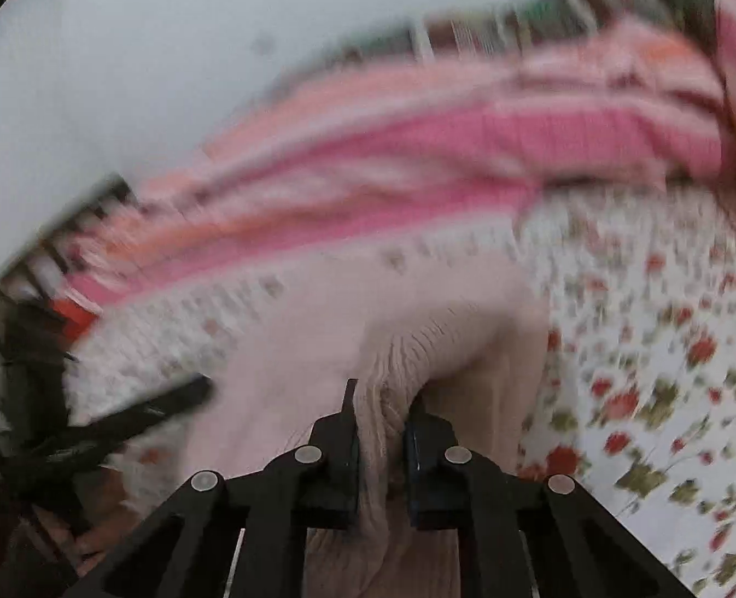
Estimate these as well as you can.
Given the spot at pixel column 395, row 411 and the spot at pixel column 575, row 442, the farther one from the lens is the spot at pixel column 575, row 442.
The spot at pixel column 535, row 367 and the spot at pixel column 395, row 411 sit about 12.2 cm from each other.
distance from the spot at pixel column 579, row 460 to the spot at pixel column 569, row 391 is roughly 4.6 cm
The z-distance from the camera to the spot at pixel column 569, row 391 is 16.3 cm.
